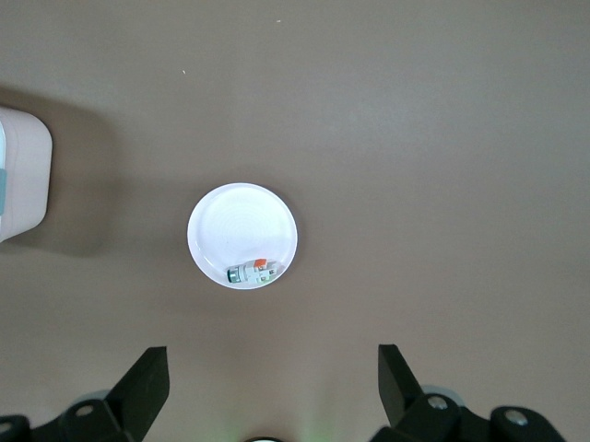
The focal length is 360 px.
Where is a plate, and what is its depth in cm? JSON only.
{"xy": [241, 225], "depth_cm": 60.7}
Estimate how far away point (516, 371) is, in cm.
65.7
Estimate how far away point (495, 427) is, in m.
0.094
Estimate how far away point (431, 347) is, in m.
0.651
